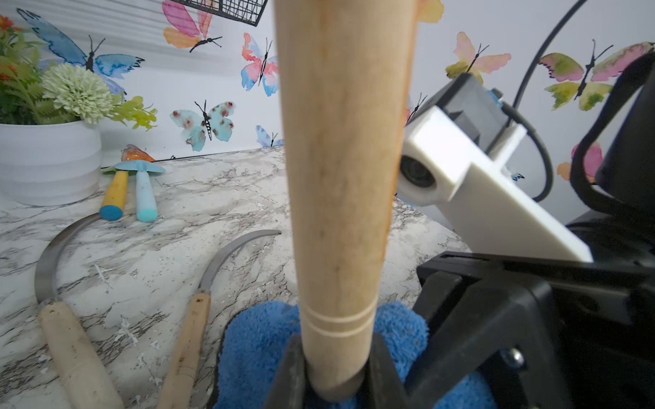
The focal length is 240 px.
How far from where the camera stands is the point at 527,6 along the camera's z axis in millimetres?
462

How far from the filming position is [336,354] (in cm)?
6.0

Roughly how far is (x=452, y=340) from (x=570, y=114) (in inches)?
23.74

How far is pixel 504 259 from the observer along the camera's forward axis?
0.108 metres

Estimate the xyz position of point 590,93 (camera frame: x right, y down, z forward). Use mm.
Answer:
(479, -190, 445)

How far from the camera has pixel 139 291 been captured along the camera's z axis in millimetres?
275

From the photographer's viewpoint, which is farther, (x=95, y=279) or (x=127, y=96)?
(x=127, y=96)

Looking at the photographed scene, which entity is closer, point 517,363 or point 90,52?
point 517,363

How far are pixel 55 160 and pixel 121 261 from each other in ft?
0.478

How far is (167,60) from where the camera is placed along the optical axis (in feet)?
1.513

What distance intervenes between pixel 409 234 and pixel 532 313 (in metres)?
0.451

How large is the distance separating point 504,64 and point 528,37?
5.1cm

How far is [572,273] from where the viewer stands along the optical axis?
0.085m

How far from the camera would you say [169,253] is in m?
0.326

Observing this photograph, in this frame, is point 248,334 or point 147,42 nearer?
point 248,334

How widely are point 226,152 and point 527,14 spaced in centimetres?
70.1

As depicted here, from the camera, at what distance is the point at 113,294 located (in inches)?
10.38

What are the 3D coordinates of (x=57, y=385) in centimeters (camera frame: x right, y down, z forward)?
(-22.4, 14.0, 19.7)

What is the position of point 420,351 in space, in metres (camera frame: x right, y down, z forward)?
(0.035, 0.051, 0.090)

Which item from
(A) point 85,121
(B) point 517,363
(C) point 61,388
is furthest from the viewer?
(A) point 85,121

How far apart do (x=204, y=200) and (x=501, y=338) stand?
1.482ft

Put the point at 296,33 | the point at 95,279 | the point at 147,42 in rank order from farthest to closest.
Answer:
the point at 147,42 > the point at 95,279 > the point at 296,33

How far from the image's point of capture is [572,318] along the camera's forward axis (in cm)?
8.3
